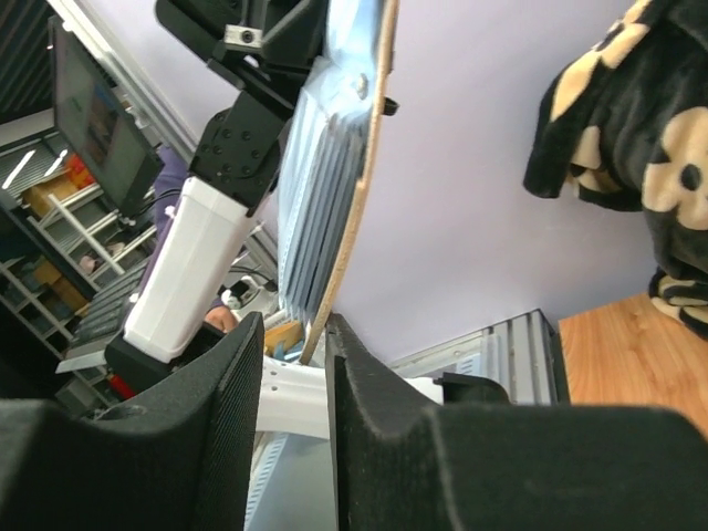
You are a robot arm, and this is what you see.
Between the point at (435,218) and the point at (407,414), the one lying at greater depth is the point at (435,218).
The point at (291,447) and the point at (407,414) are 0.809m apart.
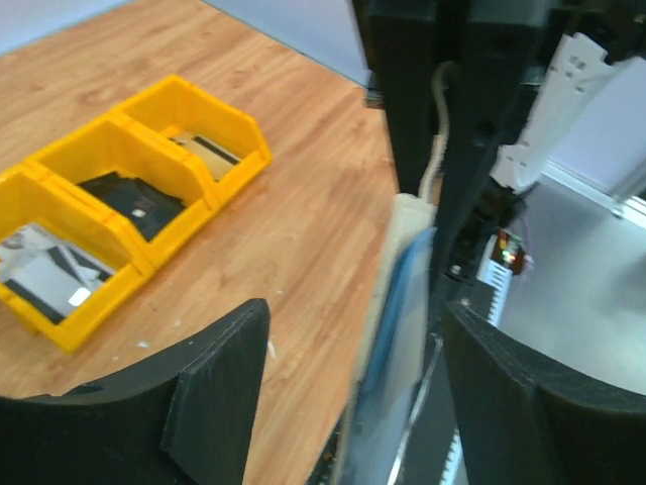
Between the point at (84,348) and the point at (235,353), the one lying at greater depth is the point at (84,348).
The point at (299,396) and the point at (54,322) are 0.266m apart.
